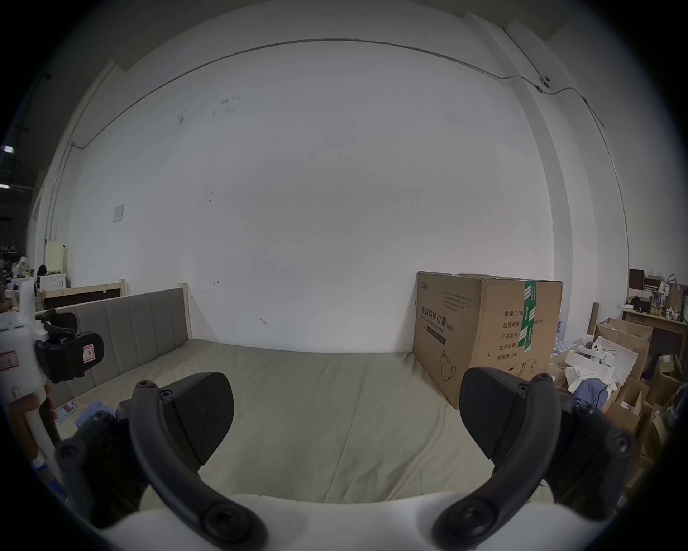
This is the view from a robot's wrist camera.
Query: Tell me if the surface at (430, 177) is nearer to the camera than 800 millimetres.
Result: No
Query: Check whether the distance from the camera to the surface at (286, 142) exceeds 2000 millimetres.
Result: No
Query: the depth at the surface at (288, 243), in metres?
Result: Approx. 1.147 metres
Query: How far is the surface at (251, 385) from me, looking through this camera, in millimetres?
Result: Approx. 730 millimetres
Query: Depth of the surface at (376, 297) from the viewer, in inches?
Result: Approx. 46.1 inches
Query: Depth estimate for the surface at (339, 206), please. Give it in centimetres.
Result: Approx. 113.9 centimetres
